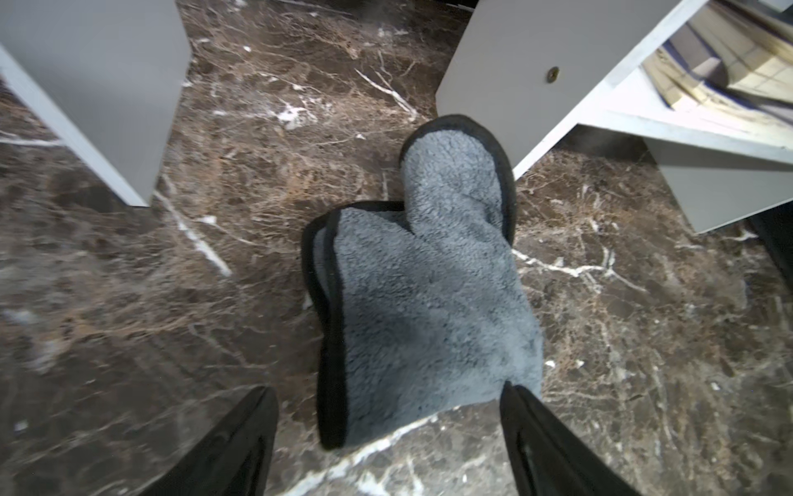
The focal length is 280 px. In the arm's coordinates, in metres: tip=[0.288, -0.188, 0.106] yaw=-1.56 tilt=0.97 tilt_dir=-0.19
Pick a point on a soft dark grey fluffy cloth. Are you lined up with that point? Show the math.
Soft dark grey fluffy cloth: at (442, 331)
Where the gripper would land if lowered vertically: (369, 396)
Error right in the picture ≈ 0.034 m
Error up in the picture ≈ 0.027 m
Picture right, in the arm's axes = (cos(yaw), sin(yaw)) = (cos(-1.56), sin(-1.56)) = (0.011, -1.000)
Picture up, in the arm's axes = (-sin(yaw), cos(yaw)) = (1.000, 0.011)
Move = error right · picture right + error up · picture up = 0.034 · (0.011, -1.000) + 0.027 · (1.000, 0.011) = (0.027, -0.034) m
Goal = tip + move = (0.288, -0.188) + (0.027, -0.034) = (0.315, -0.222) m
Length of the move = √(0.027² + (-0.034)²) = 0.043 m
Lined up (within 0.02 m)? 0.043 ≥ 0.02, so no
